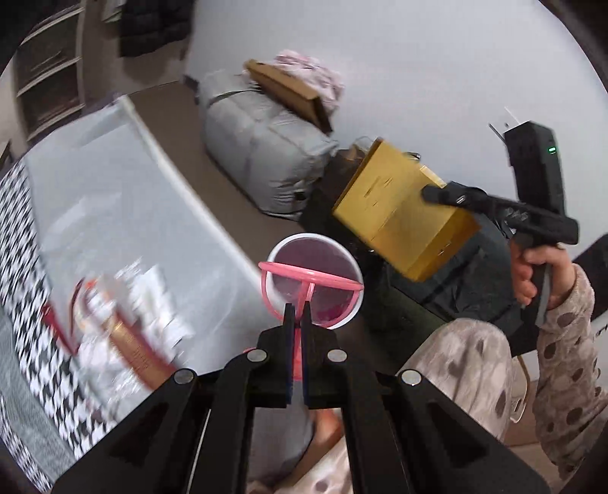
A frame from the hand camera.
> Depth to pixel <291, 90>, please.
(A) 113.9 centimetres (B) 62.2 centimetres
B
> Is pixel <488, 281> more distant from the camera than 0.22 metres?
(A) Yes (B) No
A
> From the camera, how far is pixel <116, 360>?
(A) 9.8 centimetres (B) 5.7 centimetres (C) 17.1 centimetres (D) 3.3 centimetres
C
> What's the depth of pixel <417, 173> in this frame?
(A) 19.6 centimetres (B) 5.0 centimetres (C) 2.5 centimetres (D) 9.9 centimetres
A
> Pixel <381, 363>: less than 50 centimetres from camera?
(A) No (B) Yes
A
